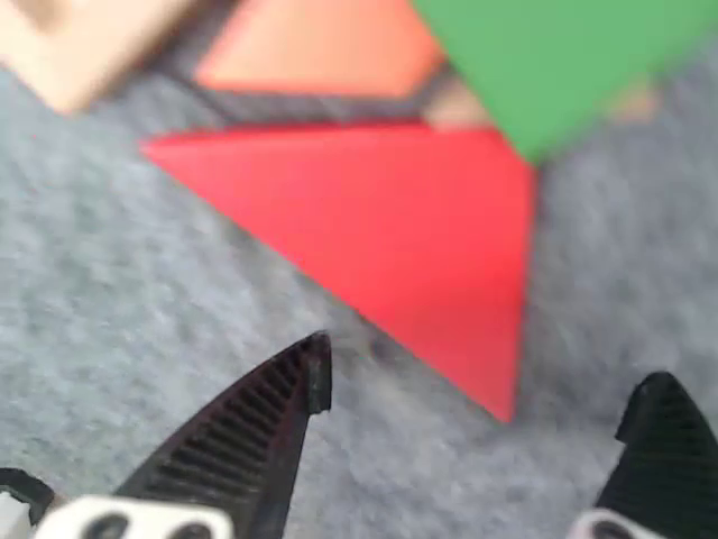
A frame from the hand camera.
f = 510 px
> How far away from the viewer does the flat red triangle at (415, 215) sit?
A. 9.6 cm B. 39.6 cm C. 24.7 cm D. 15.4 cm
A. 9.6 cm
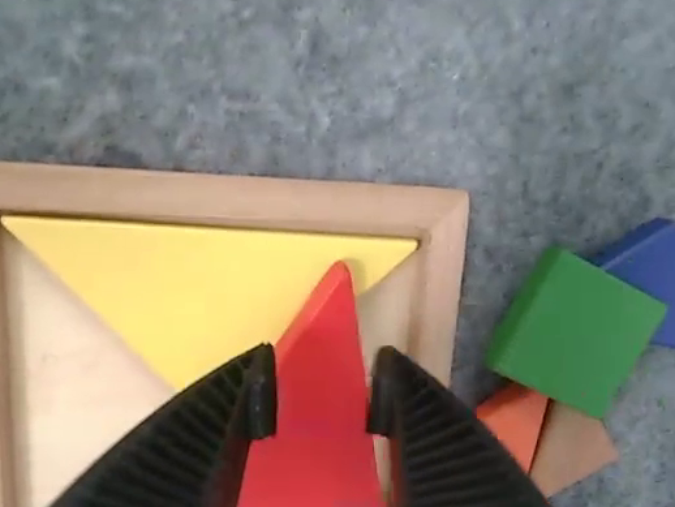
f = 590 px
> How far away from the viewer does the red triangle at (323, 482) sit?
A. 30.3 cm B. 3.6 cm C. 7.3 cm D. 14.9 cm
D. 14.9 cm
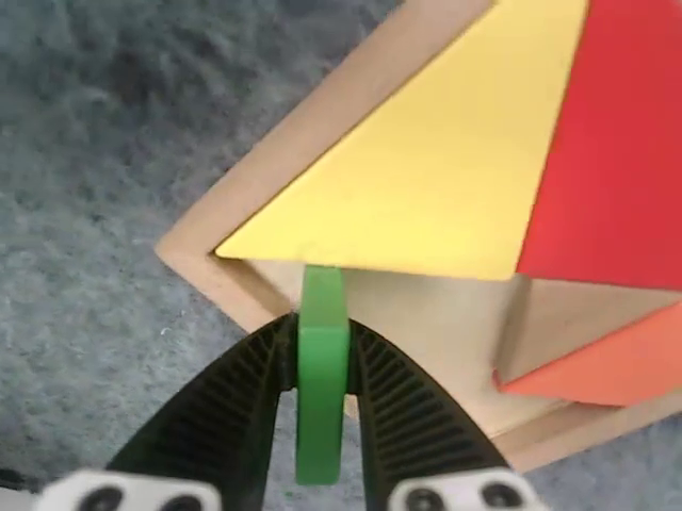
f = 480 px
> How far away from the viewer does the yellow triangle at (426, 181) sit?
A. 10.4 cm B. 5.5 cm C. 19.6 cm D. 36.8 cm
A. 10.4 cm
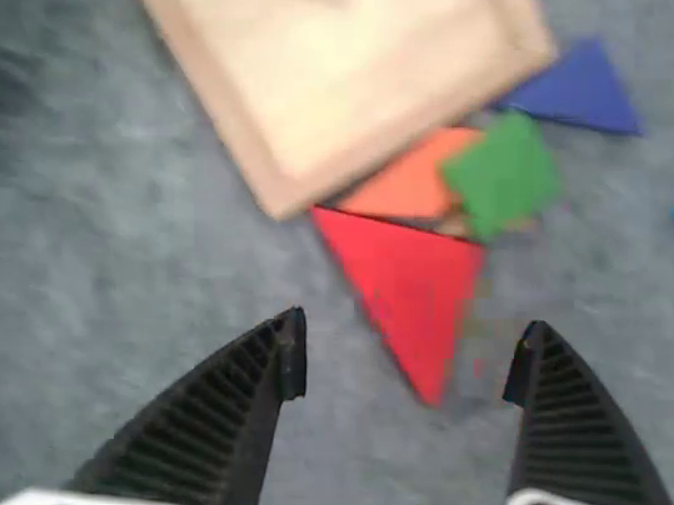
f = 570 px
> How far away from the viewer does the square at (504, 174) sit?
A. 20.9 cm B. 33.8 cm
A. 20.9 cm
